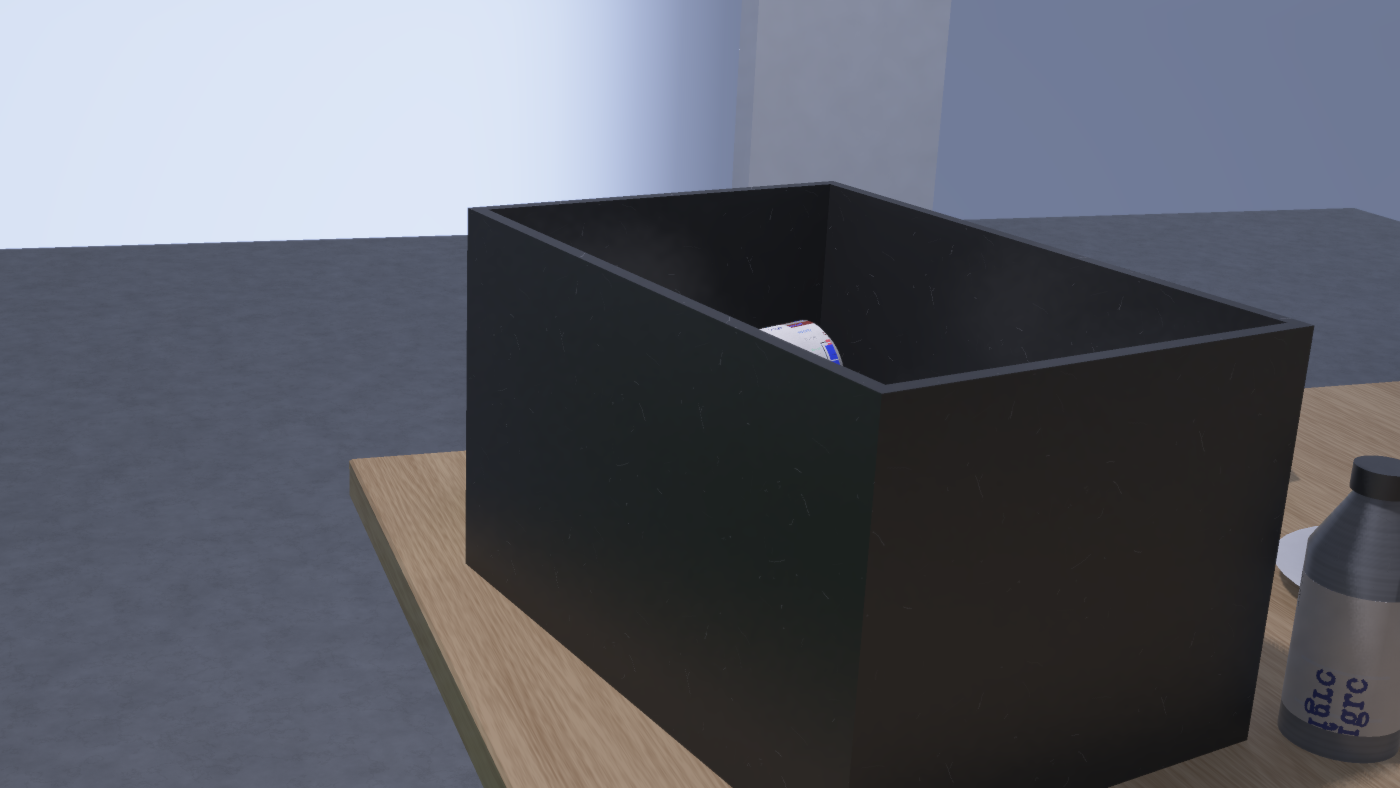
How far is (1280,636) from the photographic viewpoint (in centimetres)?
99.2

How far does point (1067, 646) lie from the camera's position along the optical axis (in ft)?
2.53

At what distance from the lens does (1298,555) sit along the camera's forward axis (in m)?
1.08

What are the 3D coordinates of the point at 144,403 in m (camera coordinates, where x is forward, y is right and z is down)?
(3.848, -1.256, 0.021)

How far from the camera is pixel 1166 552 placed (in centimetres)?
79.2

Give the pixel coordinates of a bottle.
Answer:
(1349, 626)

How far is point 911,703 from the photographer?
2.384 feet

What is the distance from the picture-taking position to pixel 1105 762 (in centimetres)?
81.2

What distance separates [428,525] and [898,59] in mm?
2037

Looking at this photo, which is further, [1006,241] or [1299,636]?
[1006,241]

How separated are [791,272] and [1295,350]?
375 mm

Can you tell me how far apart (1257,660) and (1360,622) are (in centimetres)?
5.4

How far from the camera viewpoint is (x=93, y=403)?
3.83 meters

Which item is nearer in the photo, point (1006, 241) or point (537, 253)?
point (537, 253)

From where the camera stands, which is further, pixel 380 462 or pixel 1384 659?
pixel 380 462

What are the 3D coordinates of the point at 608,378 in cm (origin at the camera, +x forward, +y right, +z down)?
(85.4, -4.6, -0.8)

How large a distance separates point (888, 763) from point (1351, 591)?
0.868ft

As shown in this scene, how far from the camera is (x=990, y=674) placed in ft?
2.46
